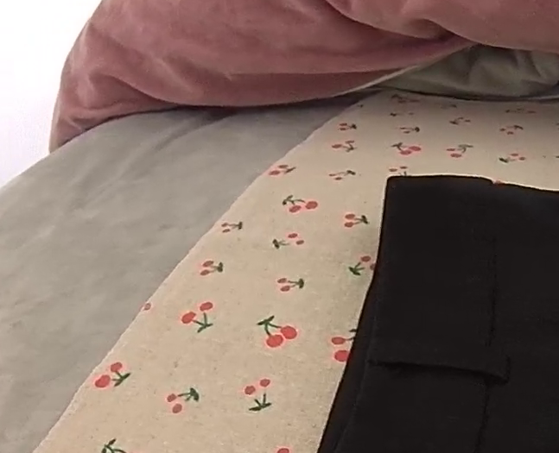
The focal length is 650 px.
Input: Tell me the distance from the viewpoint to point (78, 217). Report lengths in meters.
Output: Approx. 0.354 meters.
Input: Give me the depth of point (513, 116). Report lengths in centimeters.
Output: Approx. 36.2 centimeters.
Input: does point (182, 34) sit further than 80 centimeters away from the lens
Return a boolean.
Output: False
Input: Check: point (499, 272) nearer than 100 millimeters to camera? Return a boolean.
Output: False
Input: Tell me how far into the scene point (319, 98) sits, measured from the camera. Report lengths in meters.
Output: Approx. 0.422 meters.
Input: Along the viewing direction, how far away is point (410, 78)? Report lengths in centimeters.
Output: Approx. 41.0 centimeters.
